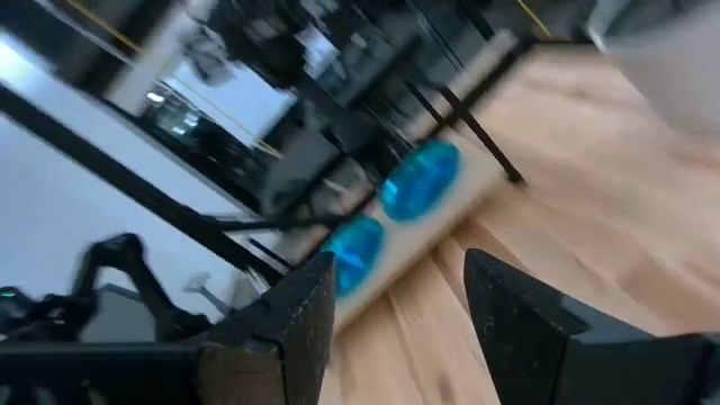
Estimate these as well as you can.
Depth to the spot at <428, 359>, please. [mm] The spot at <428, 359> sits about 433 mm away.
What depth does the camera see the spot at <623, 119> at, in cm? Roughly 44.6 cm.
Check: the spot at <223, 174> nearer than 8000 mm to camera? Yes
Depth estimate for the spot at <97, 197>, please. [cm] Depth: 266.1 cm.
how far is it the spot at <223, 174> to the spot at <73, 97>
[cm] I'd say 129.6 cm.
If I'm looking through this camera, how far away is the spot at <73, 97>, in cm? 294.2 cm.
